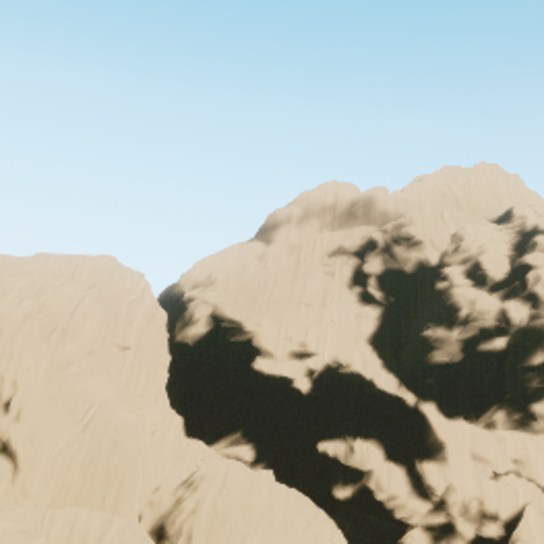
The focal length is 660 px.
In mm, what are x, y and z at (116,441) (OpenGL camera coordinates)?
(-11016, -11319, -48353)

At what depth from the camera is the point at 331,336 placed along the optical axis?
6467 centimetres

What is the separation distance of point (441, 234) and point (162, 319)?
2792 cm

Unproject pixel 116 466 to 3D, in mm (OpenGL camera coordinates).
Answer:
(-10744, -12623, -47410)

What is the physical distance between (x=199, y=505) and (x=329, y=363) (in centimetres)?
1849

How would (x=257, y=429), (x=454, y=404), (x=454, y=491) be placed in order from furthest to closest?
(x=257, y=429) > (x=454, y=404) > (x=454, y=491)

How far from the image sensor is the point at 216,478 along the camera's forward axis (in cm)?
5167

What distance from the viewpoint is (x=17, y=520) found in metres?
40.5

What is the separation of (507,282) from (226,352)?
25095 mm

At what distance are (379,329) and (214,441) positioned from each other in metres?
18.0

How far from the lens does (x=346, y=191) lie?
246ft

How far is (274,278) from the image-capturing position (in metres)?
68.3

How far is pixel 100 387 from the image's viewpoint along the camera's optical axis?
2117 inches

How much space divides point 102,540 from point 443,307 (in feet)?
111

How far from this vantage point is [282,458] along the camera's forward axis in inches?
2469

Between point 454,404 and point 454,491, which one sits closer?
point 454,491

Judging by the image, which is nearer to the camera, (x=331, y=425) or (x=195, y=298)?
(x=331, y=425)

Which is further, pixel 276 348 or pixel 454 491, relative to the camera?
pixel 276 348

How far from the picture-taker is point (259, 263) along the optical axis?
7151cm

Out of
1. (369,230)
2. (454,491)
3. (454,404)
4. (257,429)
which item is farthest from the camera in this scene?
(369,230)

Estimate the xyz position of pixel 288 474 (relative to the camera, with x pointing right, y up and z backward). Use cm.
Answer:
(73, -1624, -6188)

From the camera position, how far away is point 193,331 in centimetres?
6498

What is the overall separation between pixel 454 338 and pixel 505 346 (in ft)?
12.3
